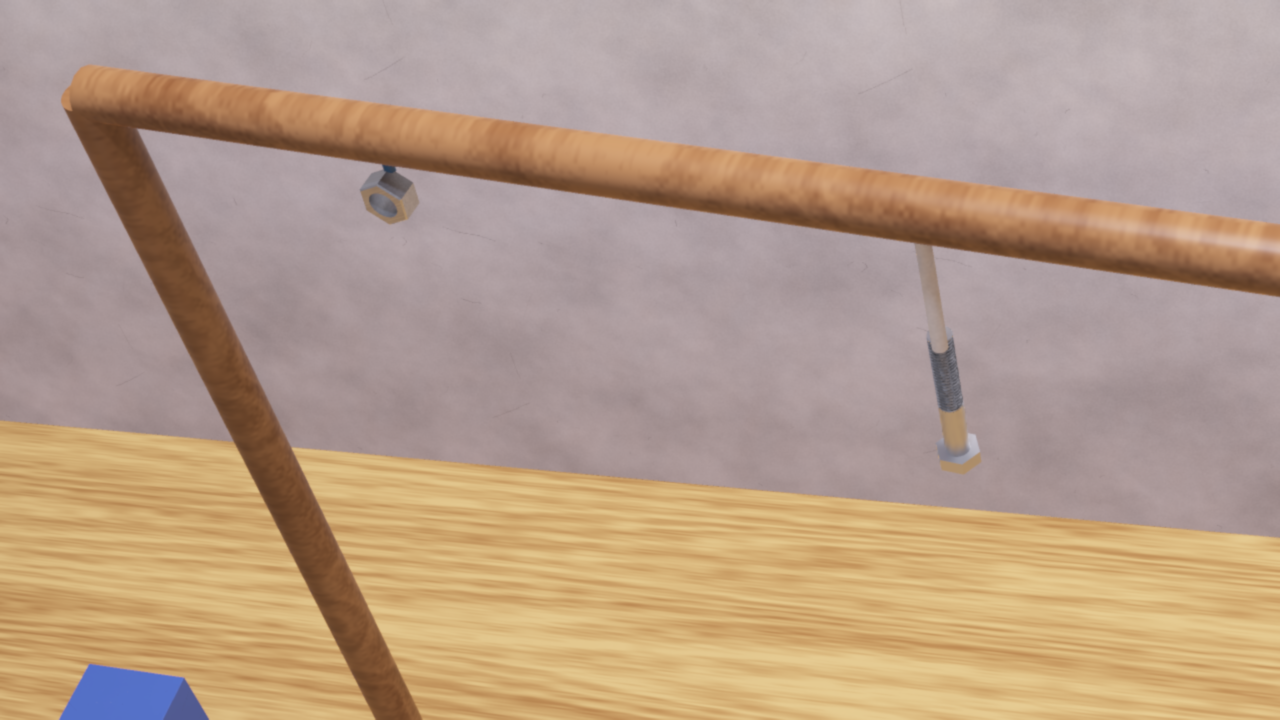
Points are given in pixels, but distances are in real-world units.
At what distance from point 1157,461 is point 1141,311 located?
103 mm

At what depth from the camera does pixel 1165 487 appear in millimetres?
1080

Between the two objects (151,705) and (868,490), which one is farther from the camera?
(868,490)

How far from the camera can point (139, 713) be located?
80.7 cm

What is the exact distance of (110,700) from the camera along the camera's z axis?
2.672 ft

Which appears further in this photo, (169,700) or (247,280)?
(247,280)

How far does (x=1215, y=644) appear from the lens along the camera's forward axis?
781mm

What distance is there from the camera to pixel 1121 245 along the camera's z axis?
14.27 inches

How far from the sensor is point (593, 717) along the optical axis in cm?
81.5

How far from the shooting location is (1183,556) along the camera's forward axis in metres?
0.81

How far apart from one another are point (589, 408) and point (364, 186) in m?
0.73

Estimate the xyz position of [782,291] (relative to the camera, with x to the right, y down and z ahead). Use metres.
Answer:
(0.067, -0.032, 1.054)

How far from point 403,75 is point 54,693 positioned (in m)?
0.32

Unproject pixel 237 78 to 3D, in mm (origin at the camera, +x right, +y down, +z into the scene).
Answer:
(-190, -133, 1052)

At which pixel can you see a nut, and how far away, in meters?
(389, 196), 0.433 meters

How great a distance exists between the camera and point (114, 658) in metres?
0.88

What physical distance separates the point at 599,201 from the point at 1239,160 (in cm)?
29.4
